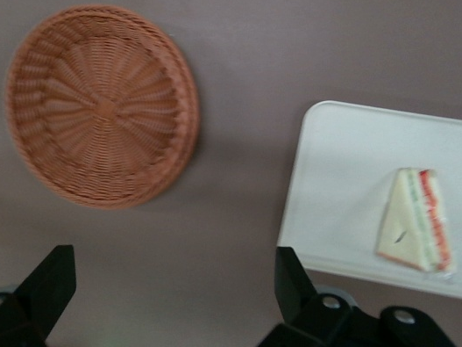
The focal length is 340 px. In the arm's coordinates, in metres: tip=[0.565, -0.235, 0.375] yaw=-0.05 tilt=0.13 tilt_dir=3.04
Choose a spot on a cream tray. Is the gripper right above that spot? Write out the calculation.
Cream tray: pixel (342, 181)
Spot straight below the gripper: (224, 136)
Error right in the picture ≈ 0.179 m
Error up in the picture ≈ -0.066 m
Picture right, in the arm's axes = (cos(yaw), sin(yaw)) = (cos(-0.05), sin(-0.05)) = (0.999, -0.050)
Picture up, in the arm's axes = (-sin(yaw), cos(yaw)) = (0.050, 0.999)
Move = error right × picture right + error up × picture up = 0.179 × (0.999, -0.050) + (-0.066) × (0.050, 0.999) = (0.176, -0.075) m
Target = tip + move = (0.565, -0.235) + (0.176, -0.075) = (0.741, -0.310) m
Distance to move = √(0.176² + (-0.075)²) = 0.191 m
Lined up (within 0.02 m)? 0.191 ≥ 0.02, so no
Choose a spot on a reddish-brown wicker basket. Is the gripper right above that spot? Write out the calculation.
Reddish-brown wicker basket: pixel (100, 105)
Spot straight below the gripper: (224, 136)
Error right in the picture ≈ -0.192 m
Error up in the picture ≈ 0.048 m
Picture right, in the arm's axes = (cos(yaw), sin(yaw)) = (cos(-0.05), sin(-0.05)) = (0.999, -0.050)
Picture up, in the arm's axes = (-sin(yaw), cos(yaw)) = (0.050, 0.999)
Move = error right × picture right + error up × picture up = -0.192 × (0.999, -0.050) + 0.048 × (0.050, 0.999) = (-0.189, 0.058) m
Target = tip + move = (0.565, -0.235) + (-0.189, 0.058) = (0.376, -0.177) m
Distance to move = √((-0.189)² + 0.058²) = 0.198 m
Lined up (within 0.02 m)? 0.198 ≥ 0.02, so no
